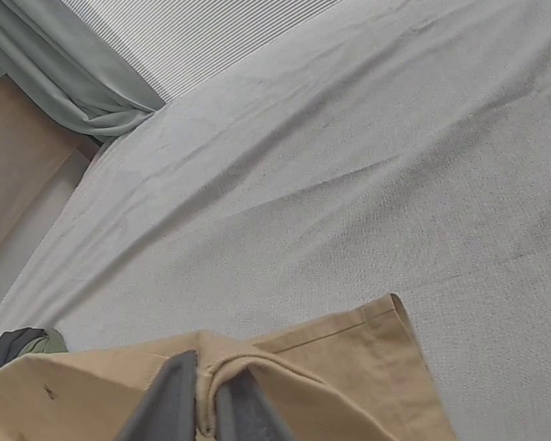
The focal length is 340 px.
Q1. I want the one farther from the camera, point column 109, row 279 or point column 80, row 214.
A1. Point column 80, row 214.

Q2. Out of point column 491, row 104 and point column 302, row 168, which is closer in?
A2. Point column 491, row 104.

Q3. Say the depth of point column 4, row 92.
A3. Approximately 35.2 in.

